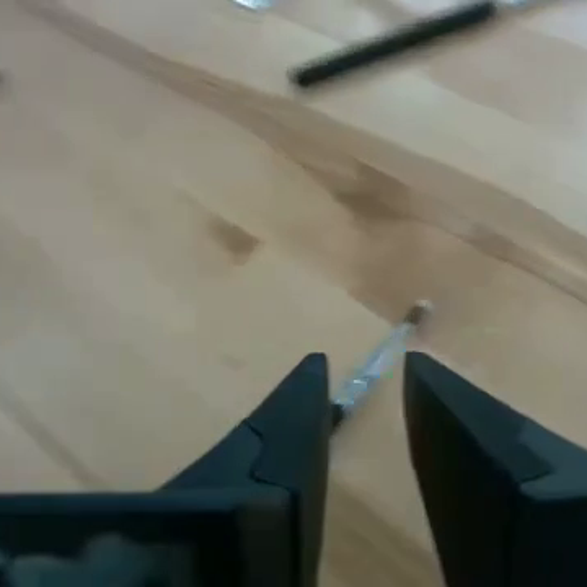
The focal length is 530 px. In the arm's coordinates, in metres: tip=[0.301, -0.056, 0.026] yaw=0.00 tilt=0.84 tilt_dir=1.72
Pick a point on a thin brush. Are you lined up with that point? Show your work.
Thin brush: pixel (380, 351)
Spot straight below the gripper: (387, 423)
Gap right in the picture: about -0.001 m
Gap up in the picture: about 0.021 m
Picture right, in the arm's axes = (cos(yaw), sin(yaw)) = (cos(0.00), sin(0.00)) = (1.000, 0.000)
Picture up, in the arm's axes = (-sin(yaw), cos(yaw)) = (0.000, 1.000)
Move = gap right * picture right + gap up * picture up = -0.001 * (1.000, 0.000) + 0.021 * (0.000, 1.000) = (-0.001, 0.021) m
New position = tip + move = (0.301, -0.056) + (-0.001, 0.021) = (0.300, -0.035) m
Length of the move = sqrt((-0.001)^2 + 0.021^2) = 0.021 m
Lined up (within 0.02 m)? 0.021 >= 0.02, so no
